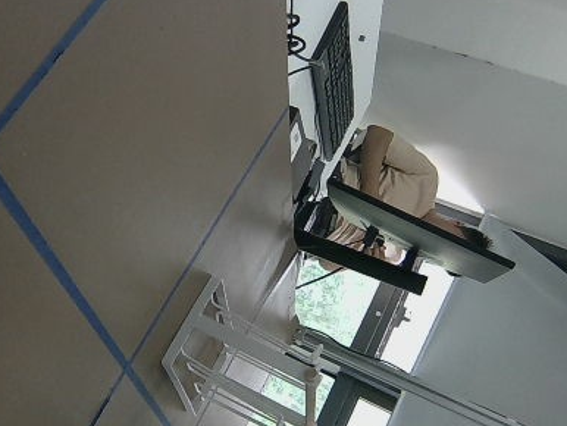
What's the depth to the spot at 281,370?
80.8cm
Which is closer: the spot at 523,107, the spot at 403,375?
the spot at 403,375
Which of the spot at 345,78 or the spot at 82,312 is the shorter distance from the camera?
the spot at 82,312
